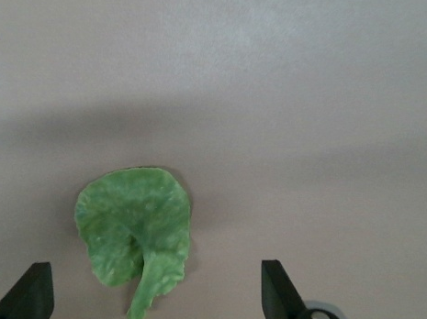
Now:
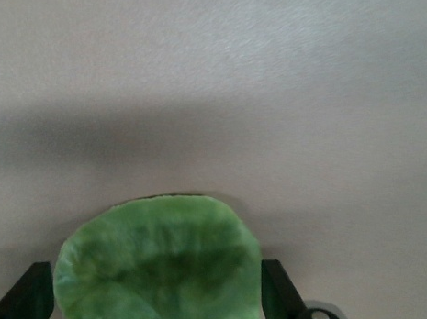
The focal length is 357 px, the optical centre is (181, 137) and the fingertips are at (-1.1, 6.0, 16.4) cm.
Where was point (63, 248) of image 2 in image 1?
[80, 195]
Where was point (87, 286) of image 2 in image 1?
[93, 216]
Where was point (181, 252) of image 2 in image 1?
[144, 199]
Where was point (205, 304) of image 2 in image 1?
[157, 226]
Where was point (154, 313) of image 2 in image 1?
[129, 231]
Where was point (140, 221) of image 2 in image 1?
[122, 182]
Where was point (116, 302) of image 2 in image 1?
[108, 227]
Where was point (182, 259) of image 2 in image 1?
[145, 202]
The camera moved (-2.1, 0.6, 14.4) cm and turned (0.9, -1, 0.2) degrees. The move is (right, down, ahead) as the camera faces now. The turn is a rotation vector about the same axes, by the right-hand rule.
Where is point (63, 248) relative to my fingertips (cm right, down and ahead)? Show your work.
In image 1: (80, 195)
Lens distortion: small
Without the rotation = (80, 195) rotated by (-0.9, 1, -0.2) degrees = (87, 201)
Shift in y = 201 − 248 = -47 px
Pixels from centre = 201 − 137 = 64 px
Depth = (focal length × move down − pixels from centre × move ahead) / shift = (357 × 0.6 − 64 × 14.4) / (-47) = (214.2 − 921.6) / (-47) = -707.4 / (-47) = 15.1 cm
Right of the camera = (x − centre x) × depth / focal length = (63 − 181) × 15.1 / 357 = -5.0 cm
Down from the camera = (y − centre y) × depth / focal length = (248 − 137) × 15.1 / 357 = 4.7 cm
From the fingertips = (right, down, depth) − fingertips = (-5.0, 4.7, 15.1) − (-1.1, 6.0, 16.4) = (-3.9, -1.3, -1.3) cm
Would closing now pinch that exact spot? maybe
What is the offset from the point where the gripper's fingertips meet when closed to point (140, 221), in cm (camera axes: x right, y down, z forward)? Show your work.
In image 1: (122, 182)
Lens distortion: small
Without the rotation = (122, 182) rotated by (-0.9, 1, -0.2) degrees = (128, 188)
Shift in y = 188 − 221 = -33 px
Pixels from centre = 188 − 137 = 51 px
Depth = (focal length × move down − pixels from centre × move ahead) / shift = (357 × 0.6 − 51 × 14.4) / (-33) = (214.2 − 734.4) / (-33) = -520.2 / (-33) = 15.8 cm
Right of the camera = (x − centre x) × depth / focal length = (140 − 181) × 15.8 / 357 = -1.8 cm
Down from the camera = (y − centre y) × depth / focal length = (221 − 137) × 15.8 / 357 = 3.7 cm
From the fingertips = (right, down, depth) − fingertips = (-1.8, 3.7, 15.8) − (-1.1, 6.0, 16.4) = (-0.7, -2.3, -0.6) cm
Would closing now pinch that exact spot? no
